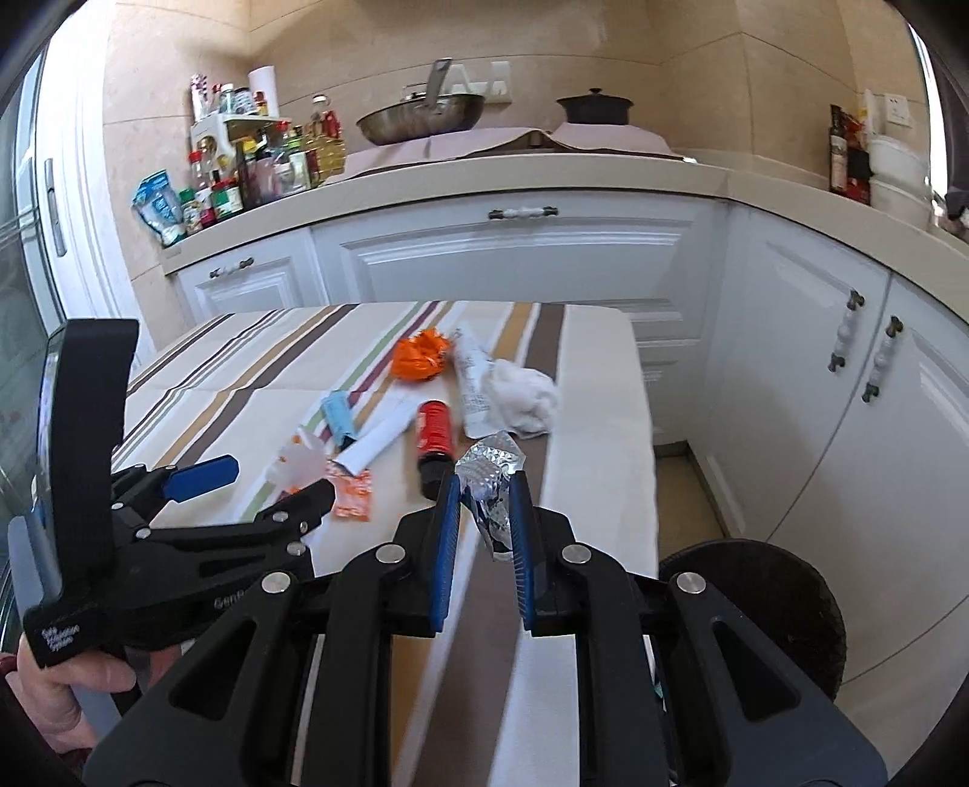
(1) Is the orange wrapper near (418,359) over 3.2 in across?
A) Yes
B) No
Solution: B
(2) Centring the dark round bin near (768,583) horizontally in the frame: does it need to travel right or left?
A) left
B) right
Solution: A
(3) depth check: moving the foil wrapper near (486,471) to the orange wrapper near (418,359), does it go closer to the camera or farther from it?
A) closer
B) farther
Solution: B
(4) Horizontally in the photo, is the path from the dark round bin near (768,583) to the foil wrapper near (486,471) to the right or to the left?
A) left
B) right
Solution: A
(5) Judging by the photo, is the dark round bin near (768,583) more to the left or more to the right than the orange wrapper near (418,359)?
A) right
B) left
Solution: A
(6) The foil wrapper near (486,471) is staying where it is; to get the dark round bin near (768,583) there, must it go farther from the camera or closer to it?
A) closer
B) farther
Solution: A
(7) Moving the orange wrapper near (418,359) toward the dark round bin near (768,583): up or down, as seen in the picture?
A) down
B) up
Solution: A
